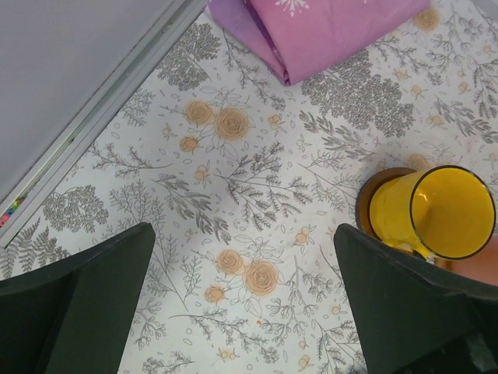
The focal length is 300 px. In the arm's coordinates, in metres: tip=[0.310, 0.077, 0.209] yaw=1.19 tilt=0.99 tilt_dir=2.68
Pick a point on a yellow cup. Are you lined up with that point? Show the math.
Yellow cup: pixel (451, 212)
Going straight down, the gripper lands at: (225, 226)
Error right in the picture ≈ 0.244 m
Error up in the picture ≈ 0.016 m
Picture right, in the arm's axes = (cos(yaw), sin(yaw)) = (cos(1.19), sin(1.19)) = (0.372, 0.928)
Picture up, in the arm's axes = (-sin(yaw), cos(yaw)) = (-0.928, 0.372)
Move = error right × picture right + error up × picture up = 0.244 × (0.372, 0.928) + 0.016 × (-0.928, 0.372) = (0.076, 0.232) m
Target = tip + move = (0.310, 0.077) + (0.076, 0.232) = (0.386, 0.309) m
Length of the move = √(0.076² + 0.232²) = 0.244 m
Lined up (within 0.02 m)? 0.244 ≥ 0.02, so no
